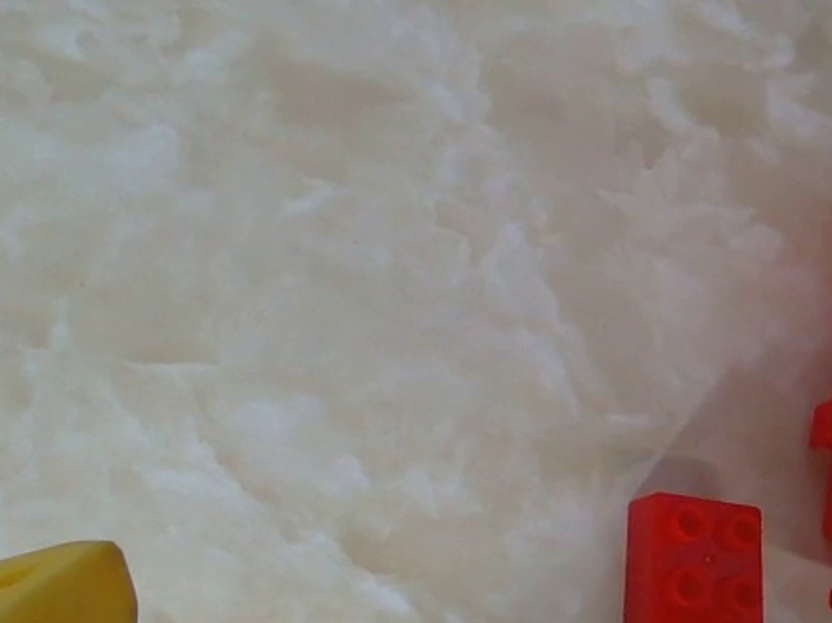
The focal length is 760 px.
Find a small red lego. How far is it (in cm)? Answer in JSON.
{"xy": [693, 589], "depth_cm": 19.2}
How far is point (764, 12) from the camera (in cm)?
30.8
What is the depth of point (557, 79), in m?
0.270
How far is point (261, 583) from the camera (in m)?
0.189
